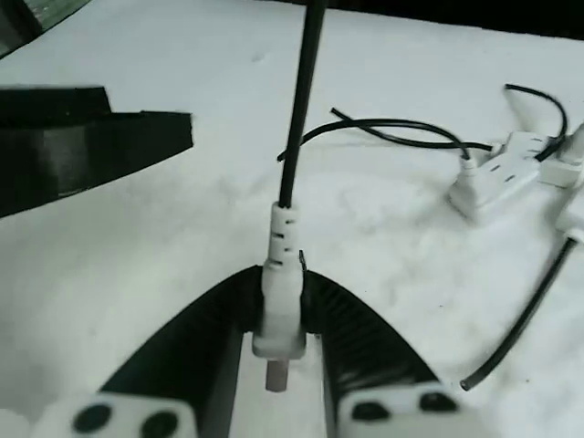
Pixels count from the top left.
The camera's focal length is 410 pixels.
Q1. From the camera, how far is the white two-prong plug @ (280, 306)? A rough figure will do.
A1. 0.13 m

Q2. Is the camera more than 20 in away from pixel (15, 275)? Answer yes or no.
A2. no

